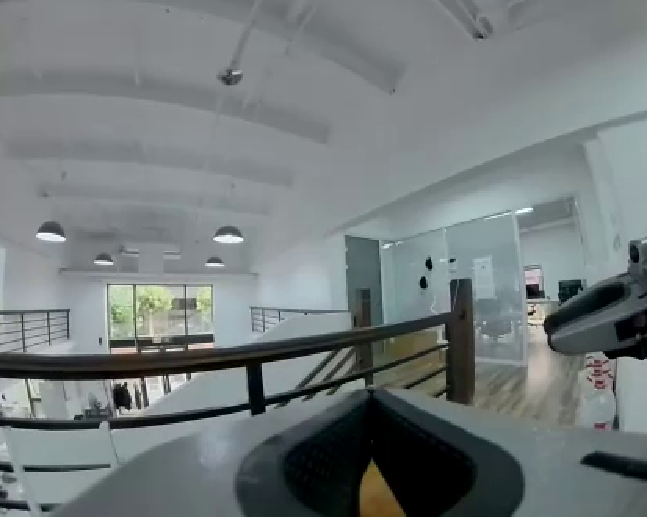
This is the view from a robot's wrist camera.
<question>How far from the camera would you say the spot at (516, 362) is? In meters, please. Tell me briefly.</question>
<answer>Approximately 2.73 m.</answer>
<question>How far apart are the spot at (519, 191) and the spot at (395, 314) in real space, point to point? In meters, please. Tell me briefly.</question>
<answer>Somewhere around 3.46 m.</answer>
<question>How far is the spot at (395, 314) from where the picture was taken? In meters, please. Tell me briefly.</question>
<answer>The depth is 4.97 m.</answer>
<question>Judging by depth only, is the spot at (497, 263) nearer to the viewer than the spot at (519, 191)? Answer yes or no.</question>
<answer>No</answer>
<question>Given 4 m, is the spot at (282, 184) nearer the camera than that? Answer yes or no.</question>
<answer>No</answer>
